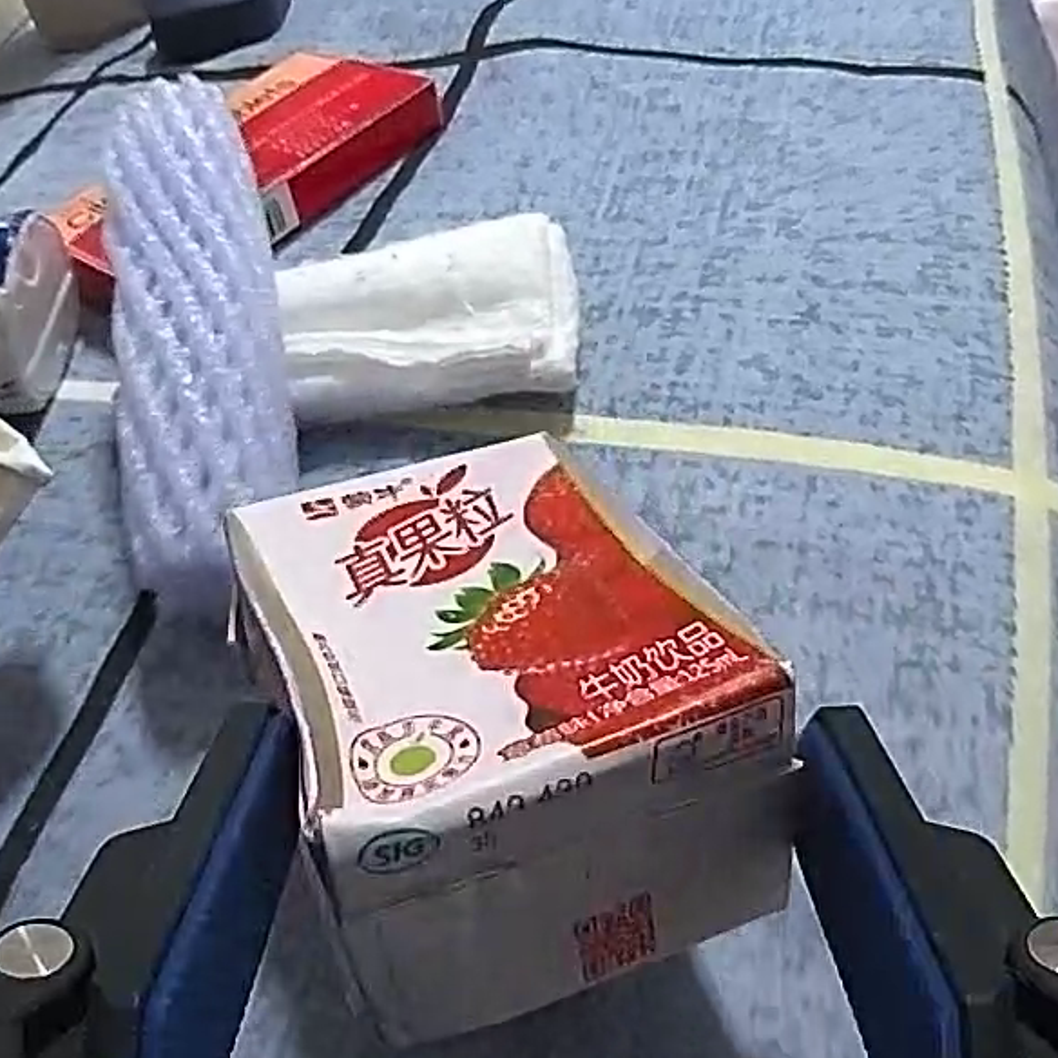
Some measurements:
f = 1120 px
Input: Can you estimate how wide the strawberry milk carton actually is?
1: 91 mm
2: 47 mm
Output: 2
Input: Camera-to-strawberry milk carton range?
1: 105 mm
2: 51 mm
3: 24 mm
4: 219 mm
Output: 1
